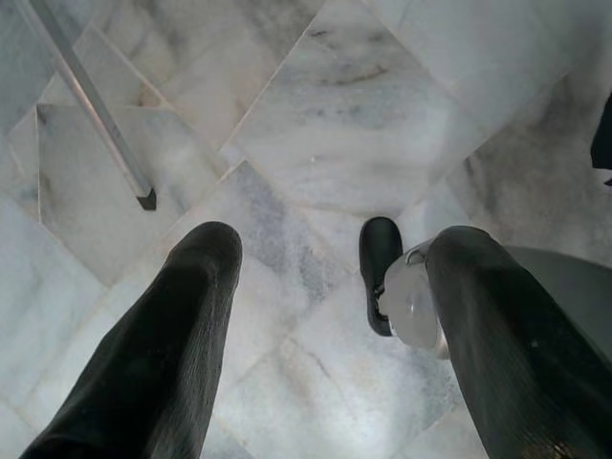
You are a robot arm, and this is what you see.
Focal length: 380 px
The surface at 398,143 lies at roughly 59.9 cm from the camera.
The surface at 487,191 sits 59.3 cm from the camera.
Between the surface at 175,206 and the surface at 233,246, the lens is nearest to the surface at 233,246.
Seen from the camera, the surface at 19,40 lies at a depth of 56.9 cm.
The real-world distance between the surface at 463,154 and the surface at 175,206 is approximately 46.6 cm.
In this image, the depth of the surface at 34,195 is roughly 62.8 cm.
The camera sees the surface at 463,154 at a depth of 59.4 cm.
